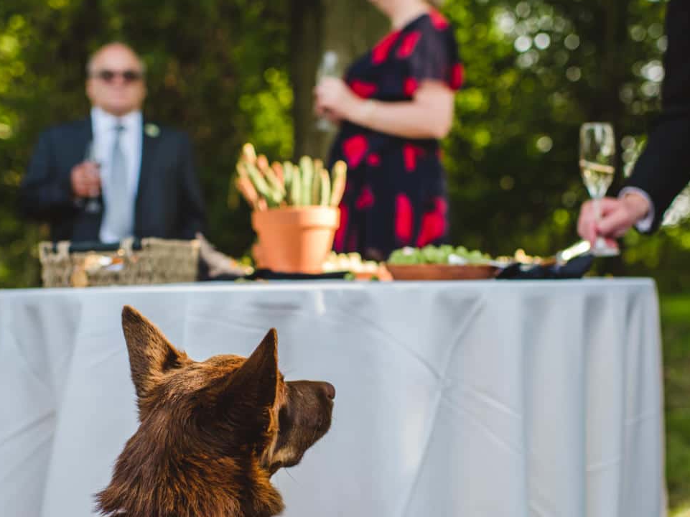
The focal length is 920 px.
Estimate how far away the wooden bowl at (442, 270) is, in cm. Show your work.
Edge pixels: (388, 271), (498, 271)
Physical size ≈ 29.8 cm
Size in pixels = 498 - 388 = 110 px
Depth = focal length * physical size / size in pixels = 920 * 29.8 / 110 = 249.2 cm
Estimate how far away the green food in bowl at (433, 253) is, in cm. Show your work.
Edge pixels: (388, 256), (491, 256)
Physical size ≈ 28.8 cm
Size in pixels = 491 - 388 = 103 px
Depth = focal length * physical size / size in pixels = 920 * 28.8 / 103 = 257.2 cm
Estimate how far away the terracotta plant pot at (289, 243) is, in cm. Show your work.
Edge pixels: (251, 222), (339, 222)
Physical size ≈ 25.1 cm
Size in pixels = 339 - 251 = 88 px
Depth = focal length * physical size / size in pixels = 920 * 25.1 / 88 = 262.4 cm
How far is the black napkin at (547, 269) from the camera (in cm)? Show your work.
Edge pixels: (495, 276), (593, 264)
Physical size ≈ 26.9 cm
Size in pixels = sqrt((593 - 495)^2 + (276 - 264)^2) = 99 px
Depth = focal length * physical size / size in pixels = 920 * 26.9 / 99 = 250.0 cm
